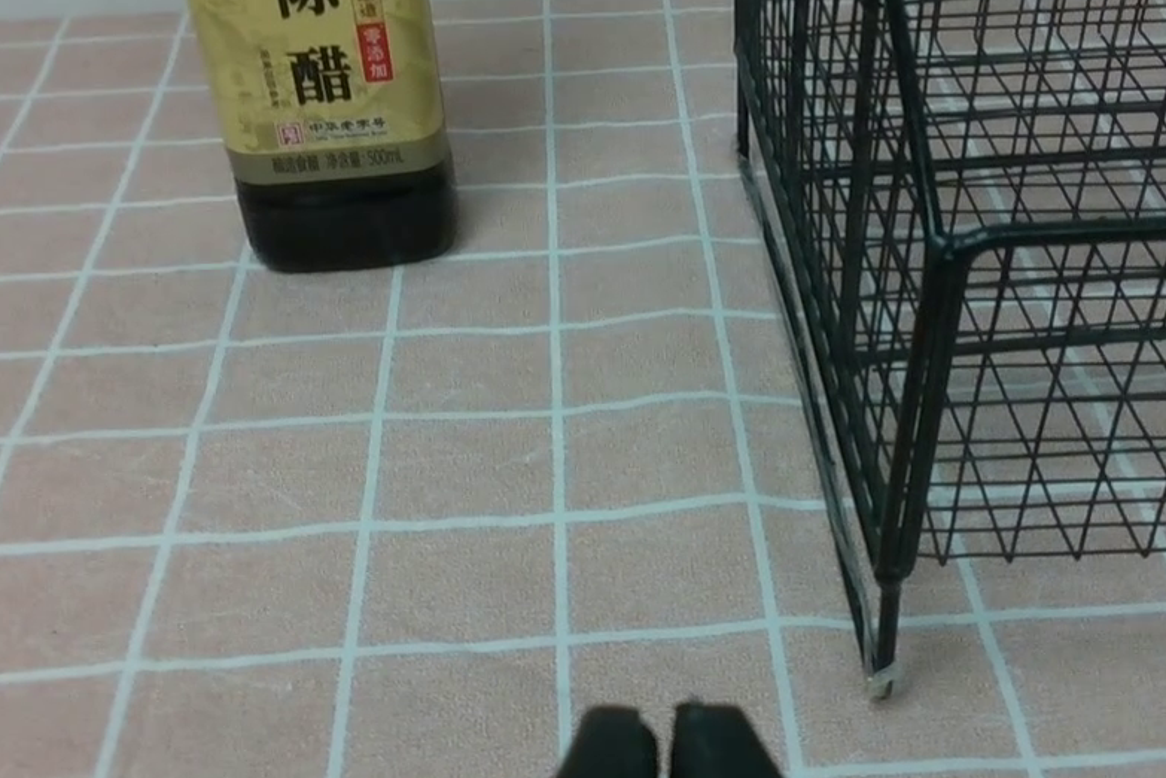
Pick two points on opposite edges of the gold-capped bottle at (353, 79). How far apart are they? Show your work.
Physical span: about 5.9 cm
Edges: (213, 99), (437, 68)
Span in the image = sqrt((437 - 213)^2 + (99 - 68)^2) = 226 px
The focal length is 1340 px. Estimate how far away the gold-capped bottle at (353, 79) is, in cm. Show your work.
Distance from the camera = focal length * physical span / span in the image = 1340 * 5.9 / 226 = 35.0 cm
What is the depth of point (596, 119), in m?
0.46
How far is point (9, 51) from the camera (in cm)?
51.1
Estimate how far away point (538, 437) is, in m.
0.33
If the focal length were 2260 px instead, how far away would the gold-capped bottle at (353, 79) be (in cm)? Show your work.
Distance from the camera = focal length * physical span / span in the image = 2260 * 5.9 / 226 = 59.0 cm
